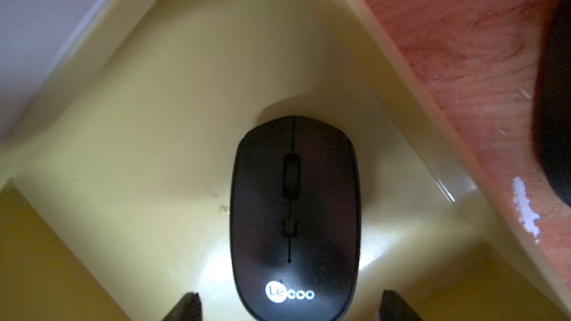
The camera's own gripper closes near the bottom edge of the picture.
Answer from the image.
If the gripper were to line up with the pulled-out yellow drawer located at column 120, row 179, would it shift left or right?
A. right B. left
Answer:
B. left
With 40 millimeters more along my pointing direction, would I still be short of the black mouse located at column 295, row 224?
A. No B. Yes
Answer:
A. No
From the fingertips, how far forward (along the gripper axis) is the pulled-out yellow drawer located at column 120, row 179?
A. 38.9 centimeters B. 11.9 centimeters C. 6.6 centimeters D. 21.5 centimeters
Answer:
C. 6.6 centimeters
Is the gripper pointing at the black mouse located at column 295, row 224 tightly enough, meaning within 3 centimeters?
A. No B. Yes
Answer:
B. Yes
